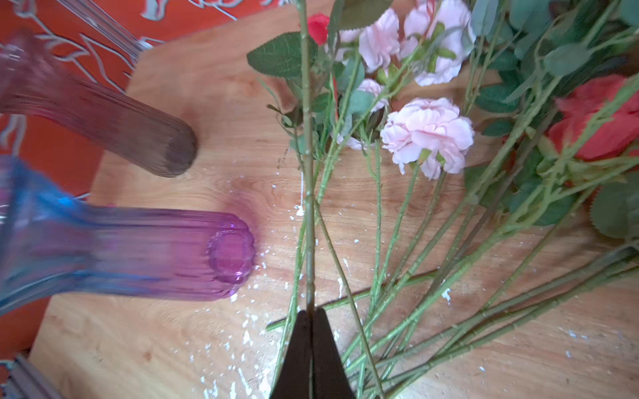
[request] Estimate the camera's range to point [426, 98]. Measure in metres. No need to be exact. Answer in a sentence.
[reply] The depth of point [426, 98] is 0.27 m.
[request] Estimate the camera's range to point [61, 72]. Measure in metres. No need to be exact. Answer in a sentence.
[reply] The depth of point [61, 72] is 0.26 m.
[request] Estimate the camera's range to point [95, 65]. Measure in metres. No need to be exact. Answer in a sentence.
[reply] The depth of point [95, 65] is 0.57 m.
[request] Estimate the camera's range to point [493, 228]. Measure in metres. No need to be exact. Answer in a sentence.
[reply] The depth of point [493, 228] is 0.21 m.
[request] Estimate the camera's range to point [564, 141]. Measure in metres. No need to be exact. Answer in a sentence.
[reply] The depth of point [564, 141] is 0.16 m.
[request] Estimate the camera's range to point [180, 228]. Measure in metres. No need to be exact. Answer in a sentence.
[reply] The depth of point [180, 228] is 0.22 m.
